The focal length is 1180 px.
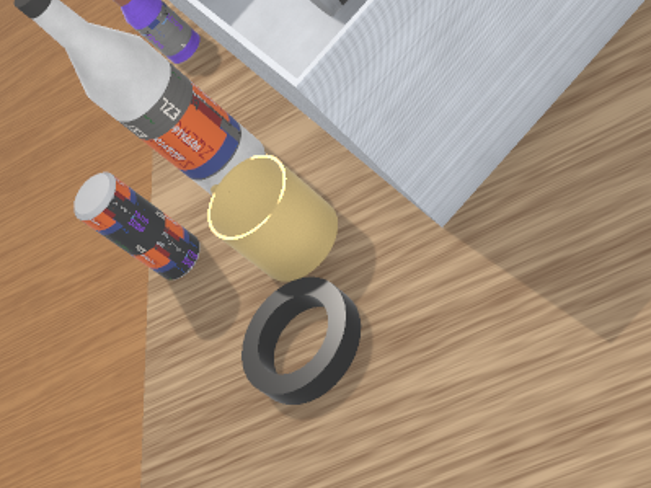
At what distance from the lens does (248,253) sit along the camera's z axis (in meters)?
1.08

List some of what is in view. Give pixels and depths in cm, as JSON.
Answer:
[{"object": "mug", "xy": [287, 227], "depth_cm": 106.4}, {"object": "can", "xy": [136, 226], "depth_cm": 114.6}, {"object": "bottle", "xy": [144, 92], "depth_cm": 110.7}]

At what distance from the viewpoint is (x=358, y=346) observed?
1027 mm

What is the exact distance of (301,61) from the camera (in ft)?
4.16

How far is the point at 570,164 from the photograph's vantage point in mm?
987

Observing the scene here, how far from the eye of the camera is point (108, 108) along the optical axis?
111.8 cm

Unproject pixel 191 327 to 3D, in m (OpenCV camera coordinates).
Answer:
(-0.131, 0.081, 1.166)

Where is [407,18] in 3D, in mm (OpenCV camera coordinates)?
(63, -174, 909)

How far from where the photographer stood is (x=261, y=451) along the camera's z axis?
3.393 feet

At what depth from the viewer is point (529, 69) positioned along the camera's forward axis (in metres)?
1.00

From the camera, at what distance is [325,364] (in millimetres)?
1006
